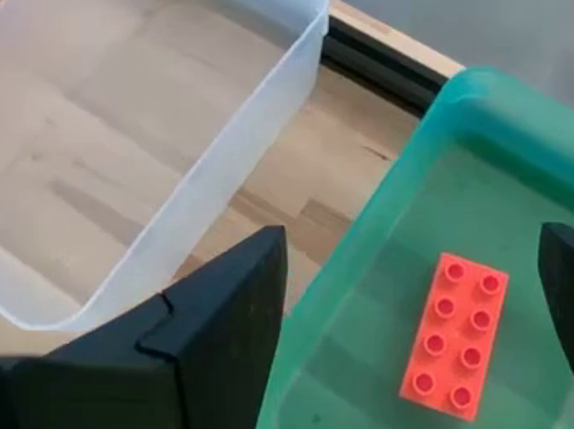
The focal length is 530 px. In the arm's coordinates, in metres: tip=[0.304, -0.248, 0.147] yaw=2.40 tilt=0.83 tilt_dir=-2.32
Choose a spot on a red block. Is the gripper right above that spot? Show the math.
Red block: at (454, 334)
Where the gripper would land: (386, 343)
Error right in the image ≈ 0.028 m
Error up in the image ≈ 0.000 m
Image right, in the arm's axes = (cos(yaw), sin(yaw)) = (cos(2.40), sin(2.40)) = (-0.737, 0.675)
Image up, in the arm's axes = (-sin(yaw), cos(yaw)) = (-0.675, -0.737)
Move = error right × image right + error up × image up = 0.028 × (-0.737, 0.675) + 0.000 × (-0.675, -0.737) = (-0.021, 0.019) m
New position = tip + move = (0.304, -0.248) + (-0.021, 0.019) = (0.283, -0.229) m
Length of the move = √((-0.021)² + 0.019²) = 0.028 m
Lined up (within 0.02 m)? 0.028 ≥ 0.02, so no
